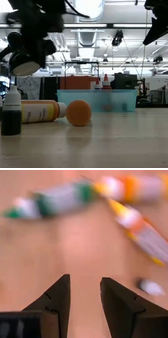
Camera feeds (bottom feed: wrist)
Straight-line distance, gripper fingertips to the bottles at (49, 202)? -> Approximately 12.0 cm.
